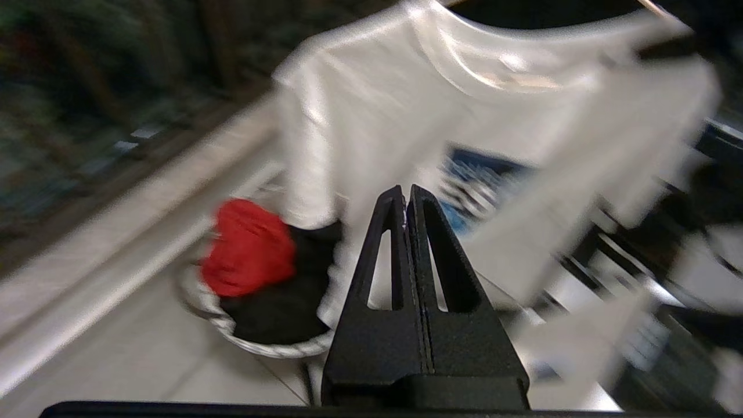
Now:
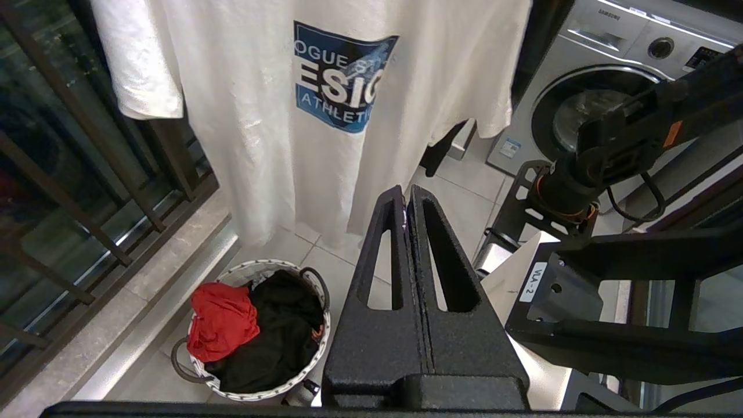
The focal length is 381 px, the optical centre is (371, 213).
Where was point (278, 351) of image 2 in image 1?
[310, 299]
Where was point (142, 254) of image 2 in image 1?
[168, 154]
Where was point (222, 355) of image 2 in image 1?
[241, 290]
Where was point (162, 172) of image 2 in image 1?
[207, 60]
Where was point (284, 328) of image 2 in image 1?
[321, 274]
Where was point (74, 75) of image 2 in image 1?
out of view
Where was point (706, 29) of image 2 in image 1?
out of view
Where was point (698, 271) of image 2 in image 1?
out of view
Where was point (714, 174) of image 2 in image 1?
out of view
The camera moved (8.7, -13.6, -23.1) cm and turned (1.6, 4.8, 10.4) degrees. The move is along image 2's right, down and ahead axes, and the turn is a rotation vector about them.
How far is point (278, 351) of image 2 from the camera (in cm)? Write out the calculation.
Match in image 1: (310, 299)
Lens distortion: small
Corrected for the turn = (310, 299) rotated by (-1.6, -4.8, -10.4) degrees = (294, 324)
Shift in y = 324 - 351 = -27 px
Pixels from centre = 324 - 213 = 111 px
Depth = (focal length * move down - pixels from centre * move ahead) / shift = (381 * (-13.6) - 111 * (-23.1)) / (-27) = (-5181.6 - (-2564.1)) / (-27) = -2617.5 / (-27) = 96.9 cm
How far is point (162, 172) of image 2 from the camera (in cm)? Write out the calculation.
Match in image 1: (207, 60)
Lens distortion: small
Corrected for the turn = (207, 60) rotated by (-1.6, -4.8, -10.4) degrees = (144, 102)
Shift in y = 102 - 172 = -70 px
Pixels from centre = 102 - 213 = -111 px
Depth = (focal length * move down - pixels from centre * move ahead) / shift = (381 * (-13.6) - (-111) * (-23.1)) / (-70) = (-5181.6 - 2564.1) / (-70) = -7745.7 / (-70) = 110.7 cm
